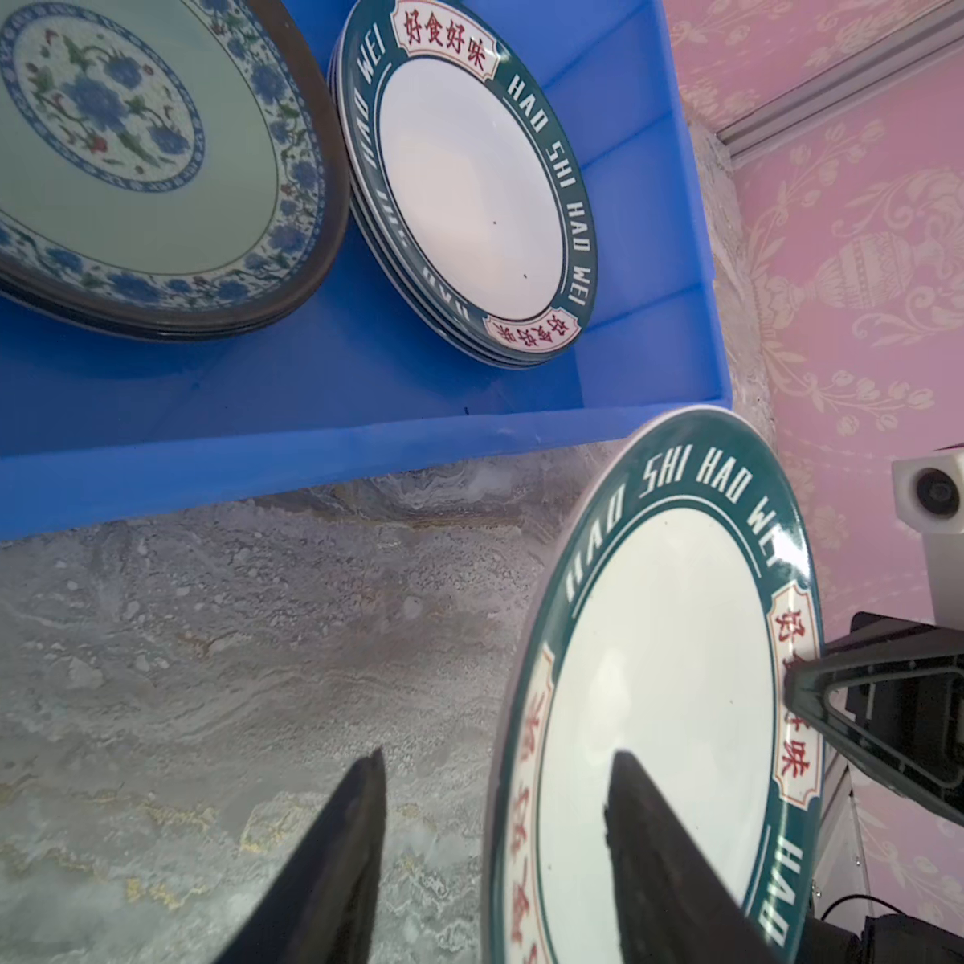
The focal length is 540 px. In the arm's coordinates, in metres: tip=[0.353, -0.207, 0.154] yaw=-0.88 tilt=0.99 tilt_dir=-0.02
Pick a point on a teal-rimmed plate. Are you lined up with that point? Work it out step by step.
Teal-rimmed plate: pixel (677, 610)
Going straight down, the gripper lands at: (493, 785)
Error right in the image ≈ 0.091 m
Error up in the image ≈ 0.026 m
Image right, in the arm's axes = (cos(yaw), sin(yaw)) = (cos(-0.88), sin(-0.88)) = (0.637, -0.771)
Image up, in the arm's axes = (-sin(yaw), cos(yaw)) = (0.771, 0.637)
Move = error right * image right + error up * image up = 0.091 * (0.637, -0.771) + 0.026 * (0.771, 0.637) = (0.078, -0.054) m
Target = tip + move = (0.353, -0.207) + (0.078, -0.054) = (0.431, -0.261) m
Distance to move = sqrt(0.078^2 + (-0.054)^2) = 0.095 m
Lined up (within 0.02 m)? 0.095 >= 0.02, so no
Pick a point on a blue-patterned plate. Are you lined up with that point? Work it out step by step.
Blue-patterned plate: pixel (104, 149)
Going straight down, the gripper lands at: (493, 785)
Error right in the image ≈ -0.055 m
Error up in the image ≈ 0.158 m
Image right, in the arm's axes = (cos(yaw), sin(yaw)) = (cos(-0.88), sin(-0.88)) = (0.637, -0.771)
Image up, in the arm's axes = (-sin(yaw), cos(yaw)) = (0.771, 0.637)
Move = error right * image right + error up * image up = -0.055 * (0.637, -0.771) + 0.158 * (0.771, 0.637) = (0.087, 0.143) m
Target = tip + move = (0.353, -0.207) + (0.087, 0.143) = (0.440, -0.064) m
Distance to move = sqrt(0.087^2 + 0.143^2) = 0.167 m
Lined up (within 0.02 m)? 0.167 >= 0.02, so no
